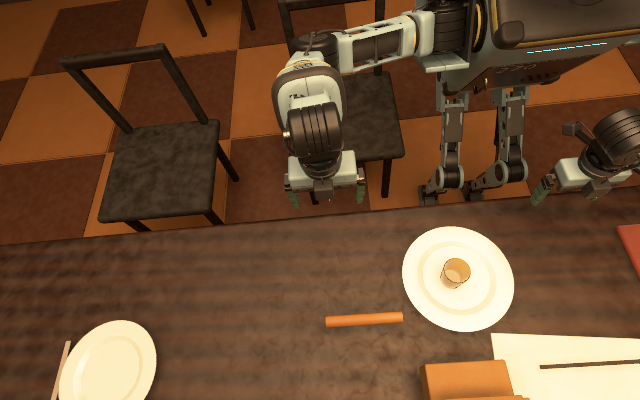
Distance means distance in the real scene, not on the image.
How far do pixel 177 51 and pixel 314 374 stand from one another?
250.6 centimetres

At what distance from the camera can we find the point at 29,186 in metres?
2.181

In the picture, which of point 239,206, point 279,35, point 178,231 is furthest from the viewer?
point 279,35

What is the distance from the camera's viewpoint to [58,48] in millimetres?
2777

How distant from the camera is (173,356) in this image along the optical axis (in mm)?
886

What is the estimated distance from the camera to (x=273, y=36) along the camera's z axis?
2562 millimetres

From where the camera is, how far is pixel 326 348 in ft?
2.805

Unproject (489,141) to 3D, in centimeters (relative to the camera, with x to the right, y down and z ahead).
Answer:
(91.5, -31.6, 196.6)

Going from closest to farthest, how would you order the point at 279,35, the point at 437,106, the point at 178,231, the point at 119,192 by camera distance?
the point at 178,231
the point at 437,106
the point at 119,192
the point at 279,35

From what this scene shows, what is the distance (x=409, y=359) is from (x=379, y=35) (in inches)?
28.36

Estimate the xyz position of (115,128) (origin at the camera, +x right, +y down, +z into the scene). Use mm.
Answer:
(-1304, -456, 2322)

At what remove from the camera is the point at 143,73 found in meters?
2.535

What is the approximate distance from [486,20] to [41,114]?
110.21 inches

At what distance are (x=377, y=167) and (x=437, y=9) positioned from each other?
1.187 metres

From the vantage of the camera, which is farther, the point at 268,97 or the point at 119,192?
the point at 268,97

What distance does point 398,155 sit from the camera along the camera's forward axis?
1.471 m

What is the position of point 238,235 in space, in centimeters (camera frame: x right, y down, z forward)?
(-22.7, 9.9, 101.7)

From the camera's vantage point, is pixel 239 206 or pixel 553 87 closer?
pixel 239 206

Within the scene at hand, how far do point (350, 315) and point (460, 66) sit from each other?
2.114 feet

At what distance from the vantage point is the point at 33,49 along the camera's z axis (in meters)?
2.806

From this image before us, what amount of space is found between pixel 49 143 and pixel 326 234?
7.367 feet

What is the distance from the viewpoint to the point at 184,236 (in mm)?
1034

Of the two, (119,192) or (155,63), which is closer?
(119,192)
